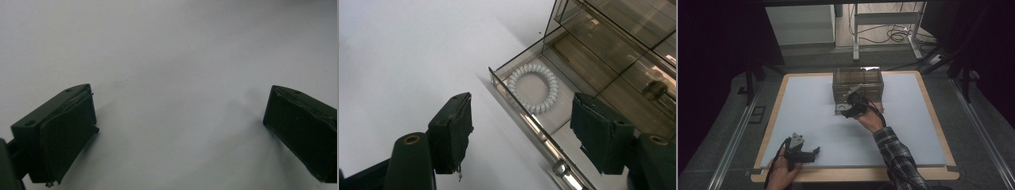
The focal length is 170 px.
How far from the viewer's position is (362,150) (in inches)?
6.00

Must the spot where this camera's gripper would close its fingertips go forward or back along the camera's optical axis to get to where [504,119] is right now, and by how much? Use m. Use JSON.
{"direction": "forward", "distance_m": 0.054}

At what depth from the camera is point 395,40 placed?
0.657 feet

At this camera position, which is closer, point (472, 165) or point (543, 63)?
point (472, 165)

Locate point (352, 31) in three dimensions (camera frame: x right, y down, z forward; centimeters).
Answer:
(-18.4, -7.7, 20.4)

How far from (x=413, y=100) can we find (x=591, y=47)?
0.579 feet

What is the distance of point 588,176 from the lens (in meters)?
0.150

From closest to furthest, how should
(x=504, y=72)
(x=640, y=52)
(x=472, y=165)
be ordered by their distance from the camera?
(x=640, y=52), (x=472, y=165), (x=504, y=72)

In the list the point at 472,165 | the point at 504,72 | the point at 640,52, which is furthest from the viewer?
the point at 504,72

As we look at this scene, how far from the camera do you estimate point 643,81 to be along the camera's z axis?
12.8 cm

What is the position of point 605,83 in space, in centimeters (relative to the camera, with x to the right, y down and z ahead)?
(10.5, -1.3, 18.2)

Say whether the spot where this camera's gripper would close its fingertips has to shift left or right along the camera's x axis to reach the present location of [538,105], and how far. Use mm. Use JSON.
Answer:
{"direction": "right", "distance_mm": 21}

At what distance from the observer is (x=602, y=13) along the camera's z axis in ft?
0.425

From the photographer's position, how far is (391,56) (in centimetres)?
19.1

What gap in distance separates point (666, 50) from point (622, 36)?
0.092 ft

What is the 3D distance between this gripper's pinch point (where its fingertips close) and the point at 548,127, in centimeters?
6.4

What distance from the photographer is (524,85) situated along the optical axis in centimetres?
17.9

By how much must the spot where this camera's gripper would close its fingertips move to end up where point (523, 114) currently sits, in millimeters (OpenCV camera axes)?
(7, 10, 54)

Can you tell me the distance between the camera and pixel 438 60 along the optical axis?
0.191 metres

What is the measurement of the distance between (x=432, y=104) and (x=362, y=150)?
70mm

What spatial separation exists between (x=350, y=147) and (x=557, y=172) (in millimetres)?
181

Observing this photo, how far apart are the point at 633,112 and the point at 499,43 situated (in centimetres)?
15.9

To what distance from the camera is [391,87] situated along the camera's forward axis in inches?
6.97

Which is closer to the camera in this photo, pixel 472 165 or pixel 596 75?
pixel 472 165

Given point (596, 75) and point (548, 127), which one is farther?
point (596, 75)

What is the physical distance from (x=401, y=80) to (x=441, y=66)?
44 millimetres

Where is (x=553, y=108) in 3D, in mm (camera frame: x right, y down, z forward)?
(46, 12, 171)
